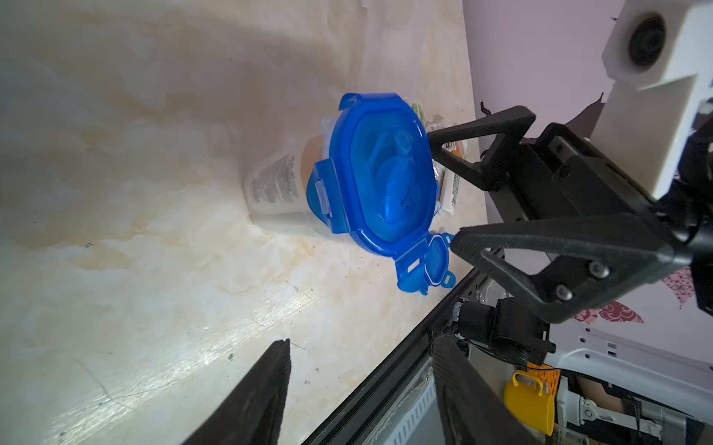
[request] Along the gripper's pointing direction, how far is the fingertip plane from the lid at x=372, y=186? [cm] Digits only.
[reply] 6.0
[request] The lid at x=372, y=186 relative to the end effector axis, up/down, as seen from the wrist camera? [cm]
[reply] 4.1 up
[request] Determine the left-right offset of the lid at x=372, y=186 from the fingertips. [cm]
[reply] 0.7 right
